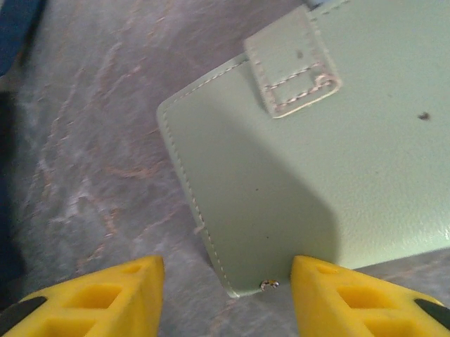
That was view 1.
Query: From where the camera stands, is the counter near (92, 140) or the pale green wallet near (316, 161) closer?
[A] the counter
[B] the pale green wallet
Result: B
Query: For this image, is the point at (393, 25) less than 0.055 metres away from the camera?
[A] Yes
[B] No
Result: B
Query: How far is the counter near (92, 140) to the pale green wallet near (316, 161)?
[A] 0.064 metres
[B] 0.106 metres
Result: B
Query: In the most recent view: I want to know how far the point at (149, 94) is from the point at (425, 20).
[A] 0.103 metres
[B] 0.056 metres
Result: A
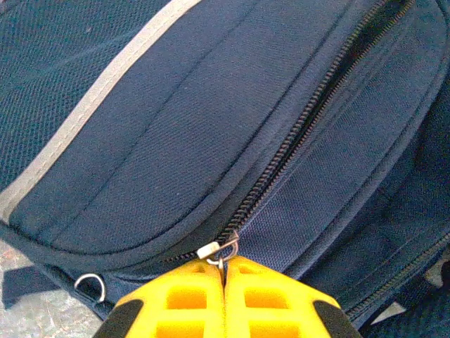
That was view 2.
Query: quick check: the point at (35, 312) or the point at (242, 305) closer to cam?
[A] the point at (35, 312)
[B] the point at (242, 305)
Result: B
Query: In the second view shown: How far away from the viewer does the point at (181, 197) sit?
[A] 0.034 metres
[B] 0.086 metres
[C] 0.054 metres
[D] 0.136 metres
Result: B
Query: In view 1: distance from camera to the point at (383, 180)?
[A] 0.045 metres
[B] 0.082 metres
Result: B
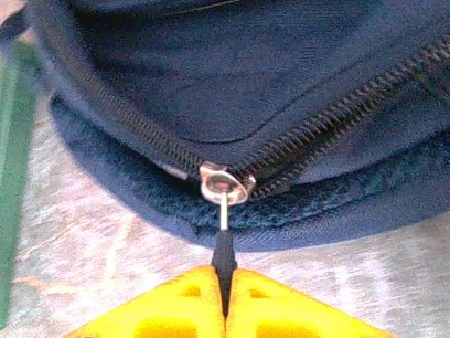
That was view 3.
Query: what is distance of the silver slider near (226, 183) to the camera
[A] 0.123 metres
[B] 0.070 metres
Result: A
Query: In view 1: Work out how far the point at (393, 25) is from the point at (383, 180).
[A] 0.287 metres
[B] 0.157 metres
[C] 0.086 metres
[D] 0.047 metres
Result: D
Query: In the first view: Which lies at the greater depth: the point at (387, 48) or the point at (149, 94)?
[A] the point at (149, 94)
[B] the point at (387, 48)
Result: A
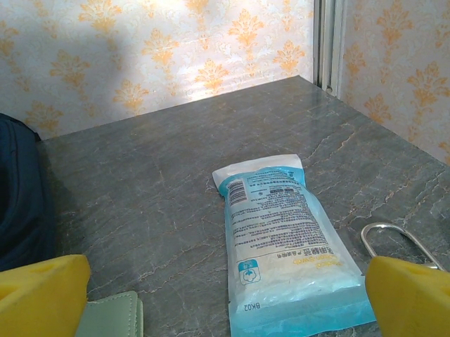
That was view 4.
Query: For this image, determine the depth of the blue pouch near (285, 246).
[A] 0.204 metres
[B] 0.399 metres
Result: A
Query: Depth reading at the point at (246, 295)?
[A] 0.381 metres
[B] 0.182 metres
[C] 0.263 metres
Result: B
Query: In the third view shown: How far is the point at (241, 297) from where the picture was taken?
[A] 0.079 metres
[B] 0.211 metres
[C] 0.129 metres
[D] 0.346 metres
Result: A
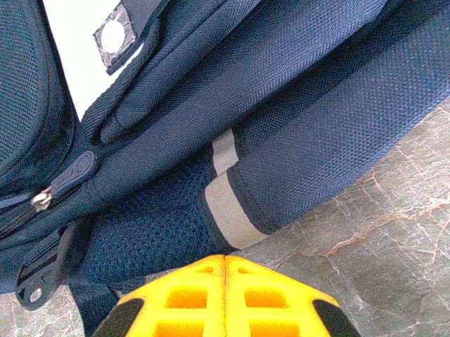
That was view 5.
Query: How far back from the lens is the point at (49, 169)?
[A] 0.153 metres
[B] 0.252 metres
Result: A
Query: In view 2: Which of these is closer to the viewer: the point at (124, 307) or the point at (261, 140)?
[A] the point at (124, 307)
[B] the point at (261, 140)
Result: A
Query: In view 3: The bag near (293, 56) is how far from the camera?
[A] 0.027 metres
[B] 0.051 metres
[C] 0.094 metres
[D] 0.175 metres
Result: D
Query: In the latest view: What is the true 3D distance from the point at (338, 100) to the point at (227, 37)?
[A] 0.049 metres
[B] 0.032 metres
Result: A
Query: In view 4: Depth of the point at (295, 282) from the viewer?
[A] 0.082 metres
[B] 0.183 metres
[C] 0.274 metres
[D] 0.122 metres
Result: B
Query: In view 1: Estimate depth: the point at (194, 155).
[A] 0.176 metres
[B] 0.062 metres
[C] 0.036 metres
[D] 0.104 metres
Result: D
